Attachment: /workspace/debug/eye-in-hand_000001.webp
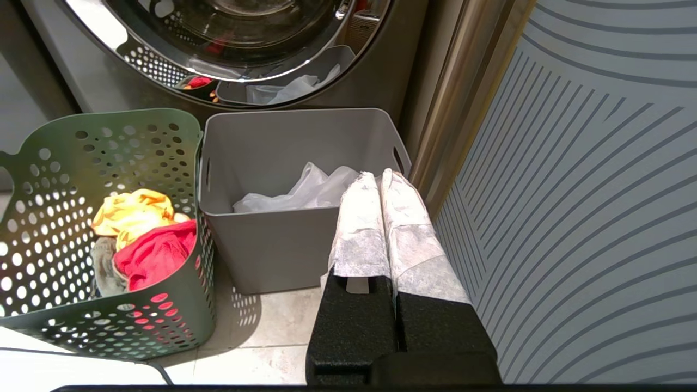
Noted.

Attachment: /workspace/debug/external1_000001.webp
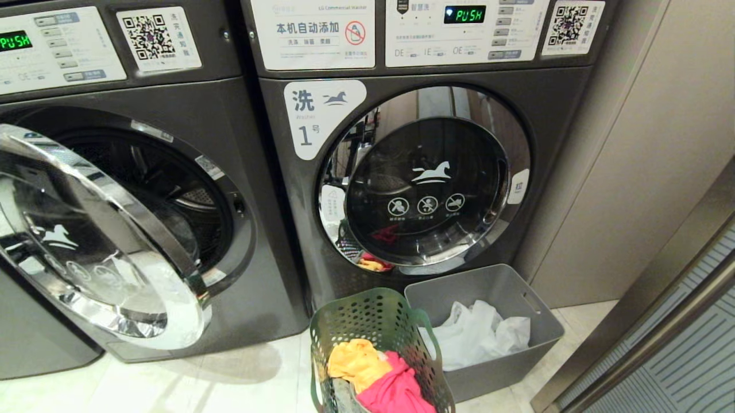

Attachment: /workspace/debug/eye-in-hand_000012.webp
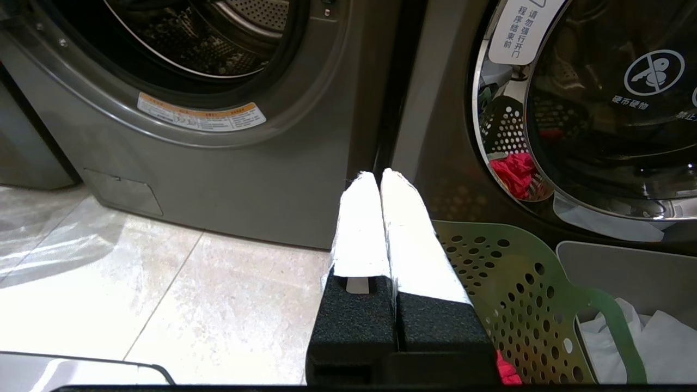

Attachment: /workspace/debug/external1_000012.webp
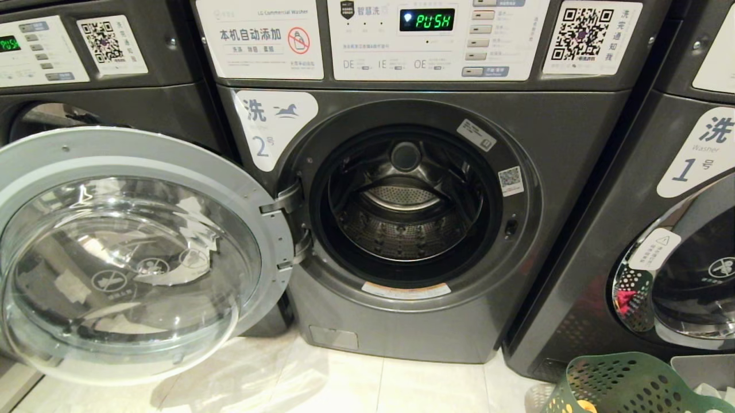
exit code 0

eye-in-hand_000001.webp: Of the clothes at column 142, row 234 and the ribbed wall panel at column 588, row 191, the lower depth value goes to the ribbed wall panel.
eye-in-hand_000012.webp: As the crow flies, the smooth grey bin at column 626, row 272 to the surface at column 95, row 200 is 1150 millimeters.
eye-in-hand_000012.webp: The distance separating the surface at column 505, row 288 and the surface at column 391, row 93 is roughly 387 millimeters.
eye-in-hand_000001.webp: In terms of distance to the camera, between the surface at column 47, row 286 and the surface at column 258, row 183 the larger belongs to the surface at column 258, row 183.
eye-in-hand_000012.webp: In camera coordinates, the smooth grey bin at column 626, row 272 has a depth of 586 millimeters.
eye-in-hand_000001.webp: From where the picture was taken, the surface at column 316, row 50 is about 623 millimeters away.
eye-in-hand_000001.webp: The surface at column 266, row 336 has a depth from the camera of 677 millimeters.
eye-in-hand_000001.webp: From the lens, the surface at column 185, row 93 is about 671 millimeters away.
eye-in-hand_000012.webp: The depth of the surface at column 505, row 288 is 612 millimeters.
